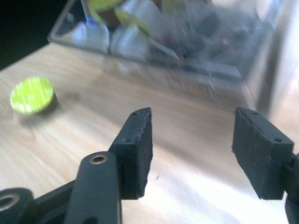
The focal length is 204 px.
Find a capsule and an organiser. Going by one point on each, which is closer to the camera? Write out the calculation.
Capsule: at (32, 94), depth: about 25.7 cm
Organiser: at (175, 42), depth: about 17.4 cm
Depths: 17.4 < 25.7
Answer: organiser
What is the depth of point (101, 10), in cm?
23.3
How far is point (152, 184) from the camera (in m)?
0.171
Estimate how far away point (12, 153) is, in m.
0.236
